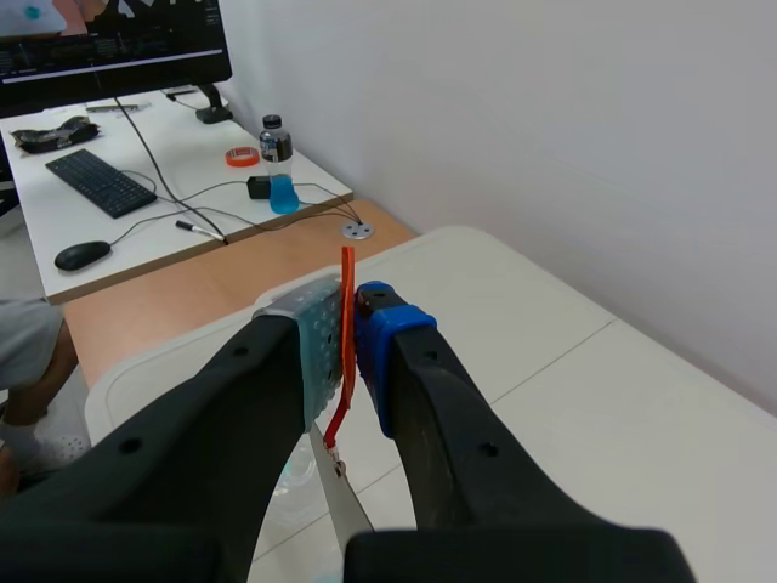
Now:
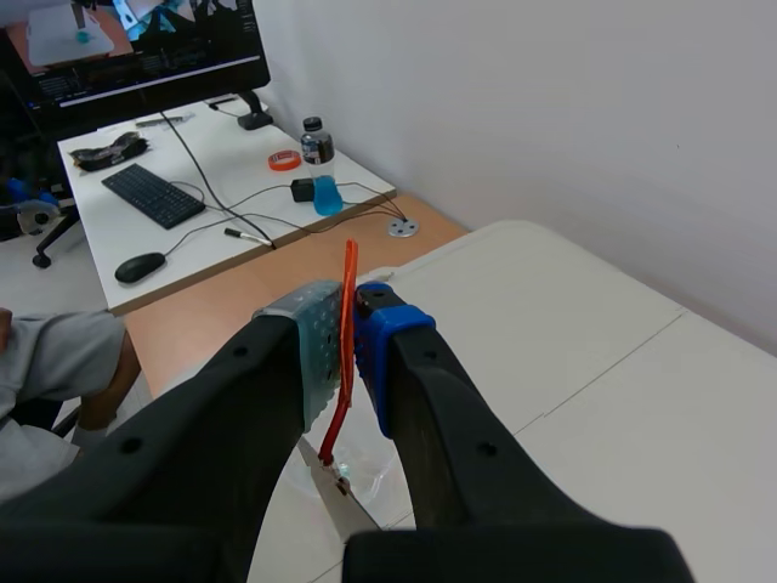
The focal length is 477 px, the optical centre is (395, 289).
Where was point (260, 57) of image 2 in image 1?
[222, 51]
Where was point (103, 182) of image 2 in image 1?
[47, 166]
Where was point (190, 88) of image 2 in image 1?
[146, 75]
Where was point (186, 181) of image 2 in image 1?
[137, 171]
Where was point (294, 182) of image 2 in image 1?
[251, 179]
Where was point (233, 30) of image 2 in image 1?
[196, 22]
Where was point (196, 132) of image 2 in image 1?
[151, 122]
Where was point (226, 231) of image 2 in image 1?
[177, 223]
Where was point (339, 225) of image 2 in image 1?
[293, 224]
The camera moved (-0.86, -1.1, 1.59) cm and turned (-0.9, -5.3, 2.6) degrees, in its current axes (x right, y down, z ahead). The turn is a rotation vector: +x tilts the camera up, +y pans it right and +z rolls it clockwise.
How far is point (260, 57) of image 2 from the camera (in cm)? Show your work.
In image 1: (222, 51)
Lens distortion: small
Corrected for the turn = (222, 51) rotated by (0.9, 5.3, -2.6) degrees = (259, 56)
Parallax in x = 259 - 260 = -1 px, too small to triangulate
Estimated depth ≈ 134.9 cm
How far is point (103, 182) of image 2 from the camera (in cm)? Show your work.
In image 1: (47, 166)
Lens distortion: small
Corrected for the turn = (47, 166) rotated by (0.9, 5.3, -2.6) degrees = (104, 180)
Parallax in y = 180 - 182 = -2 px, too small to triangulate
Estimated depth ≈ 136.2 cm
